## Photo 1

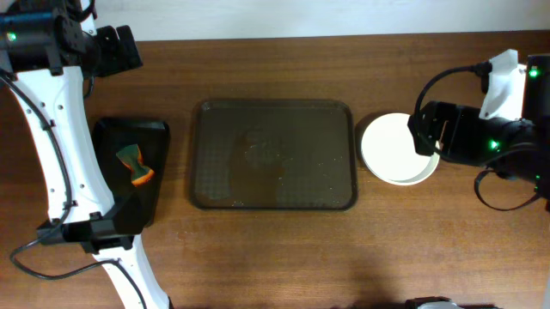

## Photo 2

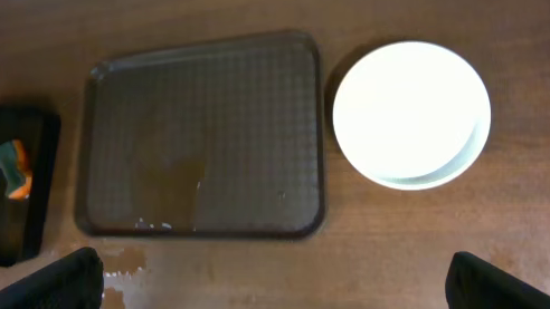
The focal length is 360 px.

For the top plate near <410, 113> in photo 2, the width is 19.1cm.
